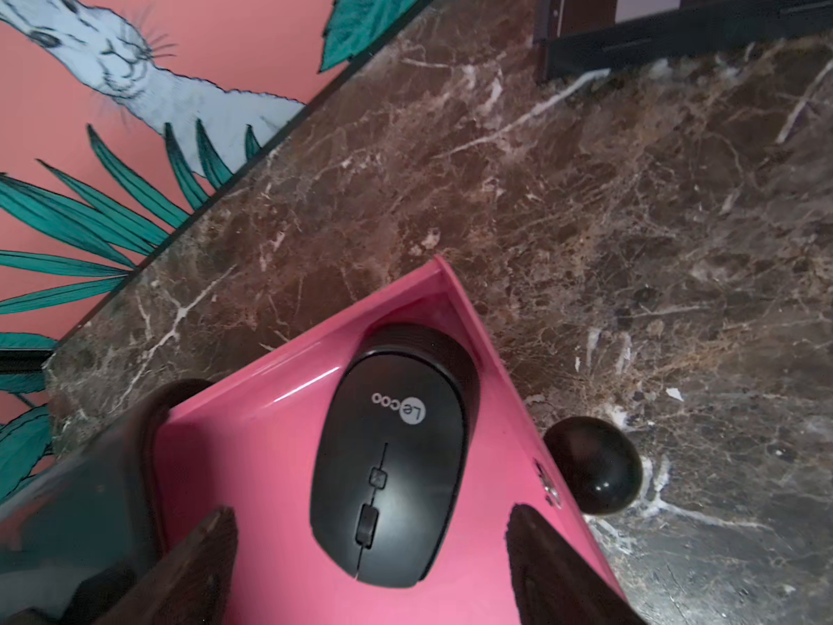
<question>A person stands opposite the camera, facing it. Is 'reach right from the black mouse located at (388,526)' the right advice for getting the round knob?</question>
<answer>no</answer>
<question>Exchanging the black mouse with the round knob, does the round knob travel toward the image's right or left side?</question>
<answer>left</answer>
